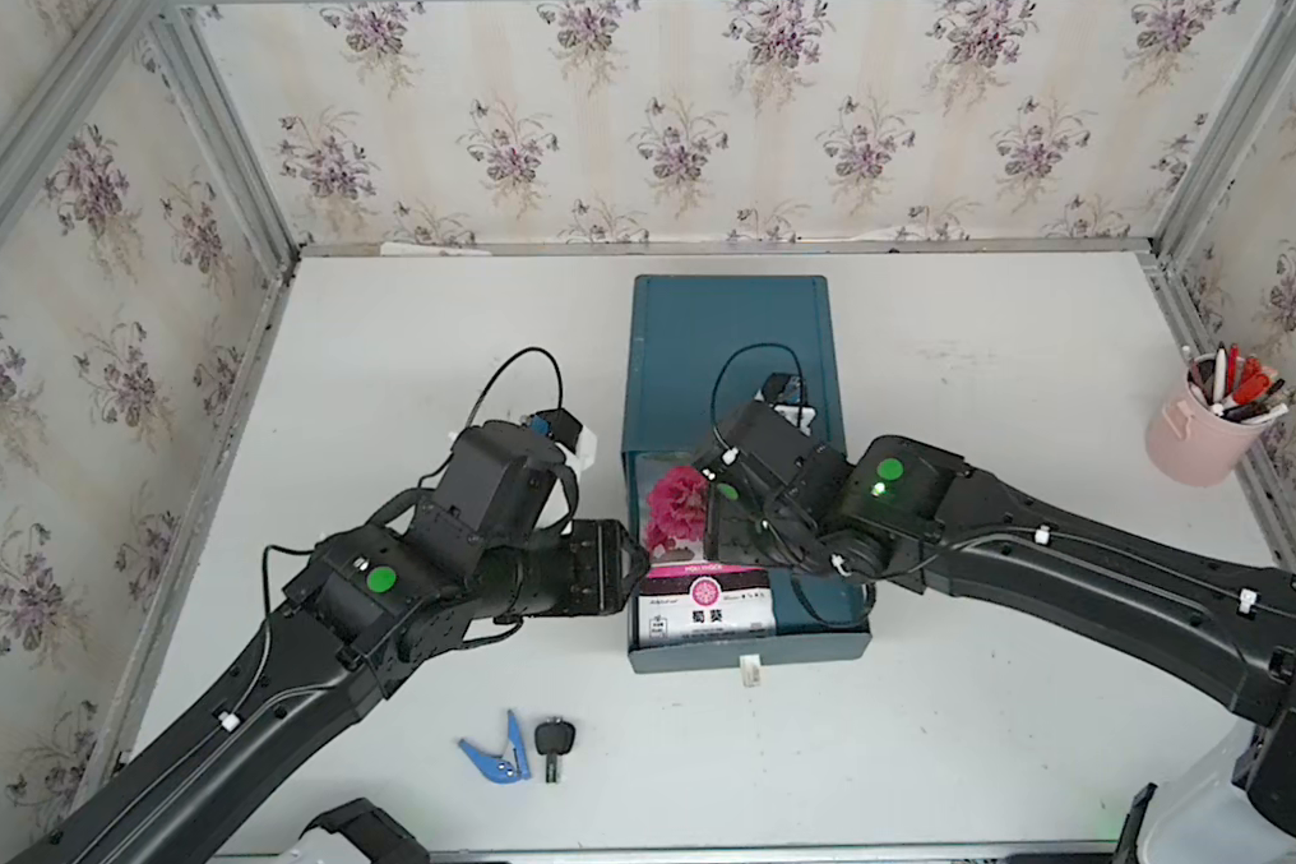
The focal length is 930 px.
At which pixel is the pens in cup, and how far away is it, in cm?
(1236, 389), 96.8 cm
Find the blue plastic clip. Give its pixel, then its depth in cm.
(512, 766), 80.1 cm
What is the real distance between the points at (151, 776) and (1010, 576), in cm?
43.0
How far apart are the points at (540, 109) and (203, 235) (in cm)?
41.9
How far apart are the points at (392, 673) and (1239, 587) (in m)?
0.437
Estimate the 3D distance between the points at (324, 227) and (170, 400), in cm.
31.3
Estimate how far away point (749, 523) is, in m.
0.607
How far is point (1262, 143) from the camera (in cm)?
109.5
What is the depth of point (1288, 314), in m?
1.054
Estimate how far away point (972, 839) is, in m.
0.786
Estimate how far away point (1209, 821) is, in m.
0.555
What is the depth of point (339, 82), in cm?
106.4
